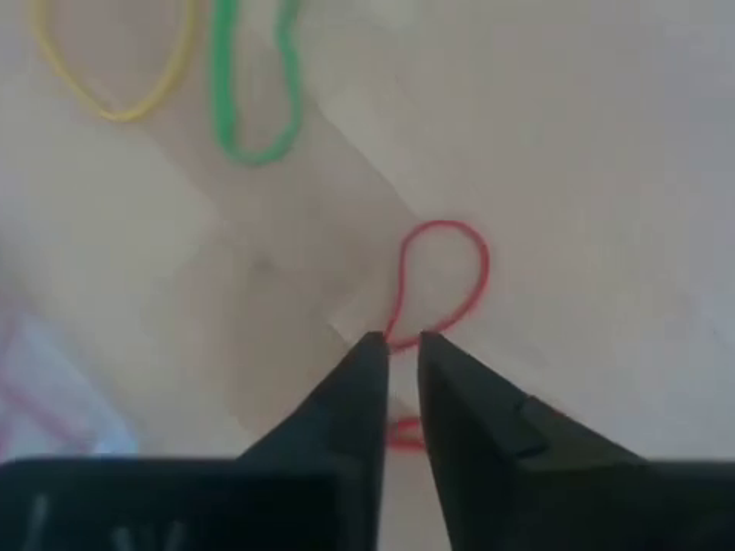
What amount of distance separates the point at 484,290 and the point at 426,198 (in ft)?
0.119

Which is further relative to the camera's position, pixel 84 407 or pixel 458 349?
pixel 84 407

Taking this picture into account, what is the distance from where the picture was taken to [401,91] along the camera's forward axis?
16.1cm

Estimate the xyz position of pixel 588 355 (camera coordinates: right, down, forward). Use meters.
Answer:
(0.074, 0.027, 0.170)

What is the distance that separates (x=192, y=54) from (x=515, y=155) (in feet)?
0.363

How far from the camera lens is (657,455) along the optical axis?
174 millimetres

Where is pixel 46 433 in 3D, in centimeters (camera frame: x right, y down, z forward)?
(-11.6, 5.7, 17.2)

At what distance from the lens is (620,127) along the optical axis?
0.162 m

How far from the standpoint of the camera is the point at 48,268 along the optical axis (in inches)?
6.58

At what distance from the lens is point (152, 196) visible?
165 mm

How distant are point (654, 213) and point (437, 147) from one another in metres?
0.074

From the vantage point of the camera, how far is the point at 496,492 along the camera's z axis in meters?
0.063

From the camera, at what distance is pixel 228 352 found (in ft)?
0.559

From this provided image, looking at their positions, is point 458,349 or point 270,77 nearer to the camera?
point 458,349

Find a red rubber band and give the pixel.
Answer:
[441, 283]

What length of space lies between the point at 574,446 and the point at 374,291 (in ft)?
0.363

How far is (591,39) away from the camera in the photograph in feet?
0.524
